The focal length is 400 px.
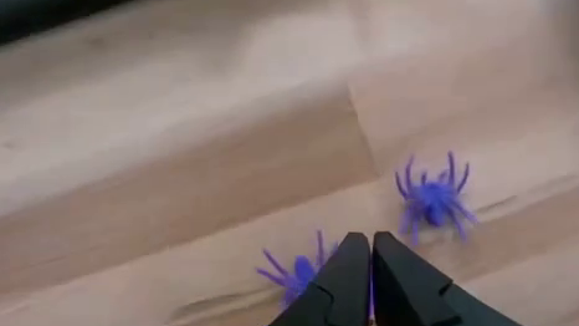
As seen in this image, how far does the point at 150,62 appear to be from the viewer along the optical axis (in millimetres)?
166

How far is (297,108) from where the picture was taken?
0.15m

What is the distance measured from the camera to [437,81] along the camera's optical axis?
0.480 feet

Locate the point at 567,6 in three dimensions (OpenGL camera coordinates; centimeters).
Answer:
(10.6, 6.0, -14.3)

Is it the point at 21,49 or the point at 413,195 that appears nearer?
the point at 413,195

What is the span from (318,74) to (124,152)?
0.08 metres

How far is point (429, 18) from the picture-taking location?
5.95 inches

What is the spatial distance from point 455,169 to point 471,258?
0.105 ft

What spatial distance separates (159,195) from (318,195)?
60 millimetres

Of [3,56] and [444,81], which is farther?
[3,56]

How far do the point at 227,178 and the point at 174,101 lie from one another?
0.123 ft

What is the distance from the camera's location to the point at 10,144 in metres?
0.17

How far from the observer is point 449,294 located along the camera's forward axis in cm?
6.5

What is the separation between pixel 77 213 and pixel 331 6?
4.93 inches

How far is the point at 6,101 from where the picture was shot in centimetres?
17.3

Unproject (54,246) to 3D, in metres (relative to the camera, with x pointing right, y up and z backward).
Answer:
(-0.088, -0.032, -0.159)

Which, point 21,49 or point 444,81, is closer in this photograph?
point 444,81

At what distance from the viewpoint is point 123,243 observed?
15.5 centimetres

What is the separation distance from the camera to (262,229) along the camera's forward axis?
0.15 meters

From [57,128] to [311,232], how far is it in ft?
0.35

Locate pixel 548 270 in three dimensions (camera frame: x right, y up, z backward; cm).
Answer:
(9.0, -3.7, -12.8)
